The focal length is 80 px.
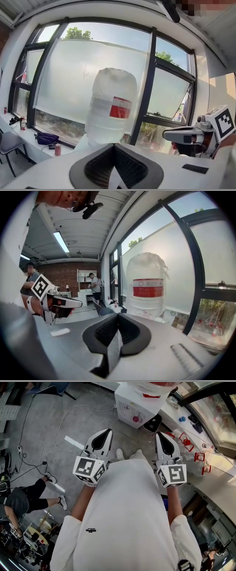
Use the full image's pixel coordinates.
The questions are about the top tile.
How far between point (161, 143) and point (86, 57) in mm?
1883

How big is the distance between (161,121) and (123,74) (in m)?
0.94

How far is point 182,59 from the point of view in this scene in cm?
126.1

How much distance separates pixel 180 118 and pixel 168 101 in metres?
0.48

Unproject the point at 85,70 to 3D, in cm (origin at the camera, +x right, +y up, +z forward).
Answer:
(-45.0, 34.9, 105.4)

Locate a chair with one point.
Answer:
[2, 143]

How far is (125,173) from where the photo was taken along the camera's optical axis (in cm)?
6.2

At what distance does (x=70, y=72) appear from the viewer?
1.04m

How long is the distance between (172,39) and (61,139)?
262.8cm

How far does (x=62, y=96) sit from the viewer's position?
98.5cm

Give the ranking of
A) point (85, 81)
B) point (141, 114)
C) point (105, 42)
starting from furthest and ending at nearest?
point (105, 42) → point (85, 81) → point (141, 114)

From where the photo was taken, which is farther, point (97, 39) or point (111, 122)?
point (97, 39)

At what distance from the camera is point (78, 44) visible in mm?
1114

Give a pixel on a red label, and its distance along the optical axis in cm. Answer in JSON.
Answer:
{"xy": [120, 111], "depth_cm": 38.1}

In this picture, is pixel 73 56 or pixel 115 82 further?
pixel 73 56

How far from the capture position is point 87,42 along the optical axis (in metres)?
1.12

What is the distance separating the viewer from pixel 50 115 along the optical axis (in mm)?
960

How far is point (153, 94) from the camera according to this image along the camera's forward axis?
1.08 m

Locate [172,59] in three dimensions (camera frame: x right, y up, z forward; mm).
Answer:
(974, 654, 1222)
